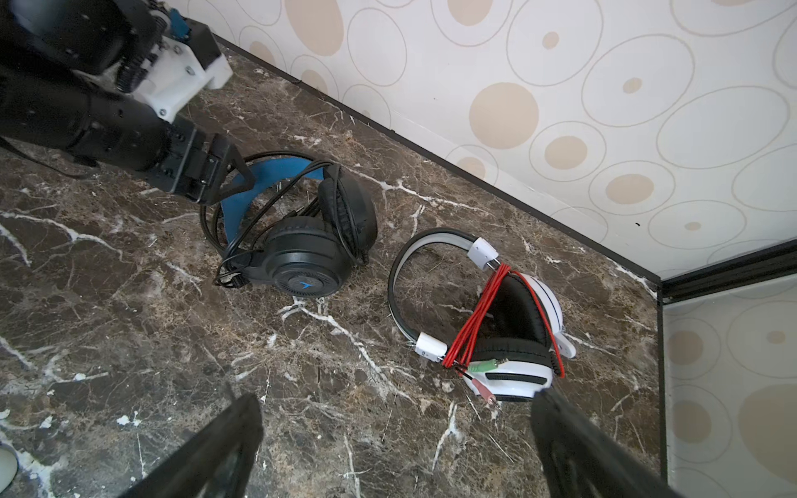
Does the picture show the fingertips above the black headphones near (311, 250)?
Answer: No.
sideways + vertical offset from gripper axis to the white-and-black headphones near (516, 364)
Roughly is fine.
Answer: The alignment correction needed for the white-and-black headphones near (516, 364) in gripper coordinates is 12 cm to the right and 14 cm down.
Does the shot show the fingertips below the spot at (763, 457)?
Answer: No.
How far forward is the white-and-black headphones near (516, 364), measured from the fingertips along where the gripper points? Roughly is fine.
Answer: 14 cm ahead.
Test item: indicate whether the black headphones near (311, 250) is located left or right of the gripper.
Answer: That's left.
